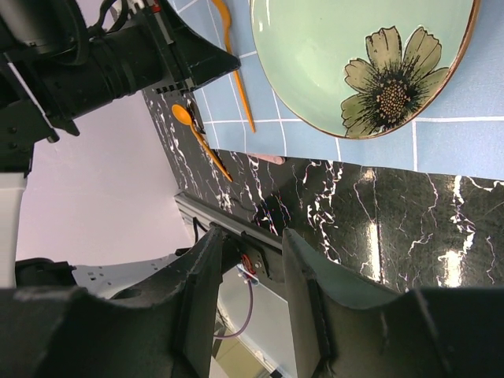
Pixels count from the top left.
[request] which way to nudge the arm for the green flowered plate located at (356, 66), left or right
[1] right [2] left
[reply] 1
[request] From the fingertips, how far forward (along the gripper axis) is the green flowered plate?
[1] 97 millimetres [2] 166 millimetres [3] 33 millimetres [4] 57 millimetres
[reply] 2
